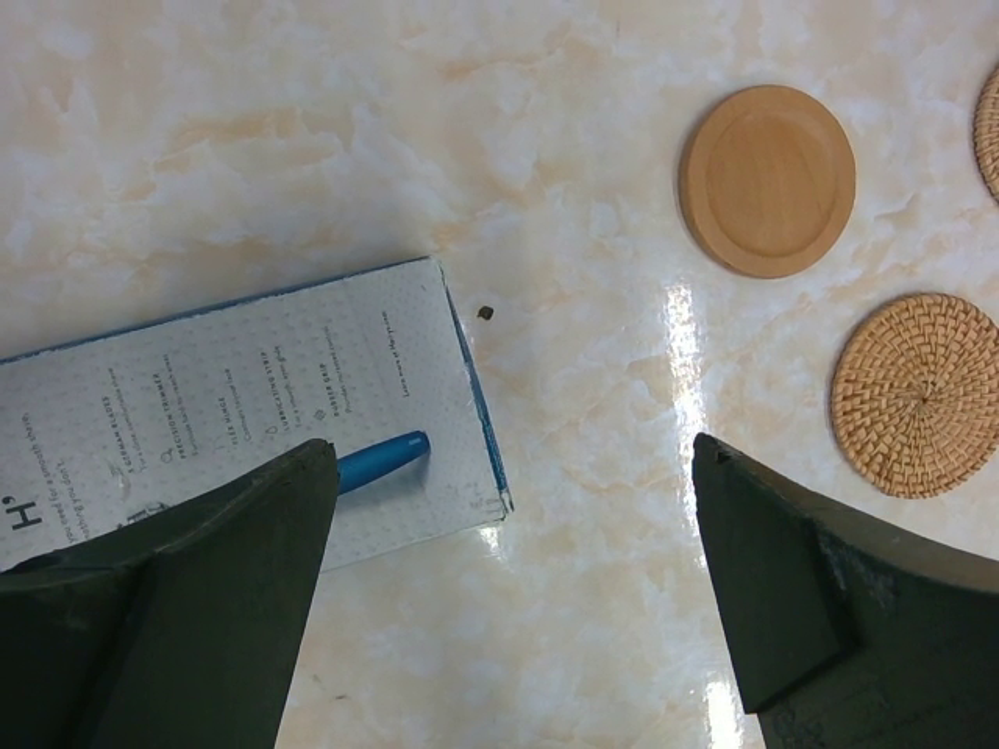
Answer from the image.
1. From the camera's view, which way should the gripper move to get away from the white notebook at (250, 406): right or left?
right
2. The white notebook at (250, 406) would end up on which side, left or right, if the picture were turned through 180°?
right
